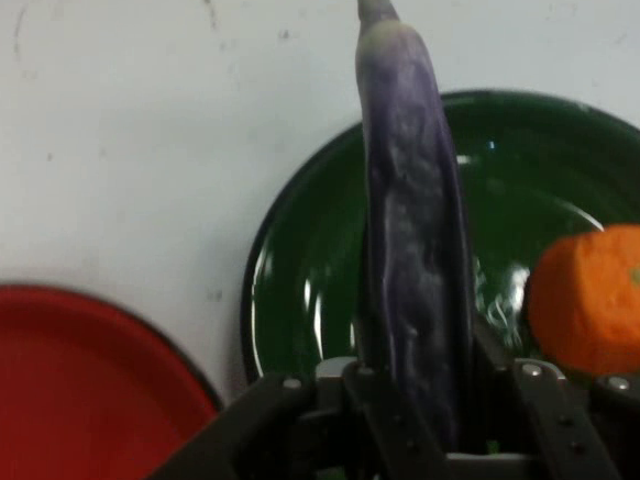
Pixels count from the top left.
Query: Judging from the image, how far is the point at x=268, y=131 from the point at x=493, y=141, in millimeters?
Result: 119 millimetres
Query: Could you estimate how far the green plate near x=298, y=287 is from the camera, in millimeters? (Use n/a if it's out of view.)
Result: 314 millimetres
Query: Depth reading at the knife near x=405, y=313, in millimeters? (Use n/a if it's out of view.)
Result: n/a
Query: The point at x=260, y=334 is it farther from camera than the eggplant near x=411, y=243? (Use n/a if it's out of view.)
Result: Yep
